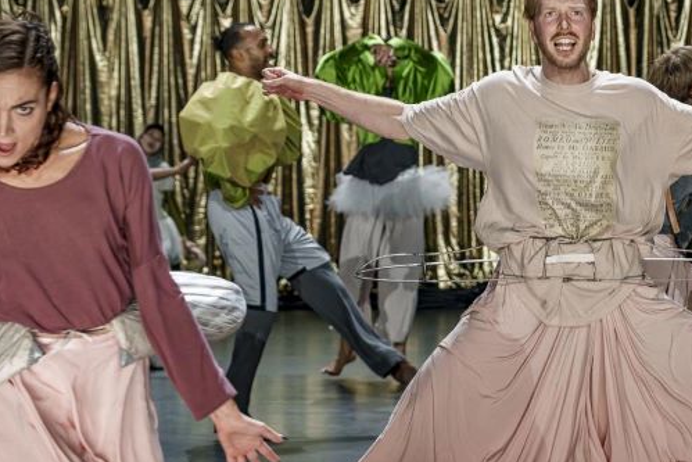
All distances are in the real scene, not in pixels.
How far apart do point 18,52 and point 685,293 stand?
2.66 meters

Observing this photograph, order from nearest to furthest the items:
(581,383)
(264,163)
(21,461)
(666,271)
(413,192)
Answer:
(21,461), (581,383), (666,271), (264,163), (413,192)

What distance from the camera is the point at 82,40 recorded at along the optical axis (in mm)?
11343

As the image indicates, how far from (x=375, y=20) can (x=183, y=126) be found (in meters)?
5.56

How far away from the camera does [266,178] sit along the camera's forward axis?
5.92 metres

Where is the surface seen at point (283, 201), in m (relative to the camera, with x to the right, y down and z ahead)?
(-0.41, -0.19, 11.30)

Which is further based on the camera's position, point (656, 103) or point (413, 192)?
point (413, 192)

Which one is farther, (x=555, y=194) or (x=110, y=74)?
(x=110, y=74)

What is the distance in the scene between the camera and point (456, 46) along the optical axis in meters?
11.2

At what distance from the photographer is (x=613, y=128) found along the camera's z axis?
11.2 feet

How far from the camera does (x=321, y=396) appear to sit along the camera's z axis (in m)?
6.88

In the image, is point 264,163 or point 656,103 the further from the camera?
point 264,163

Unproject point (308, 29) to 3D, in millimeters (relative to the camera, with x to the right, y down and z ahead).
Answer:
(-246, -1327, 11292)

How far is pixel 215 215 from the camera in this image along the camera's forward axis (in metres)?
5.86

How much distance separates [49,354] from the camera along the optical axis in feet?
8.23

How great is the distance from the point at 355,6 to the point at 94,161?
8.92 meters

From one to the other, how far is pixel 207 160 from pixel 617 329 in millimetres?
2614

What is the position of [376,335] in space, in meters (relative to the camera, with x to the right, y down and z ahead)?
(0.11, 0.39, 6.30)

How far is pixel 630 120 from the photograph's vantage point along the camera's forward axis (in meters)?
3.42

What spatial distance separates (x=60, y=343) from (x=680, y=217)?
9.00ft

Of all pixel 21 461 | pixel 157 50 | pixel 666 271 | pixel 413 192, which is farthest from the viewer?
pixel 157 50

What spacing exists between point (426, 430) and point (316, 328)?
6.63m

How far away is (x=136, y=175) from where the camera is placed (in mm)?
2511
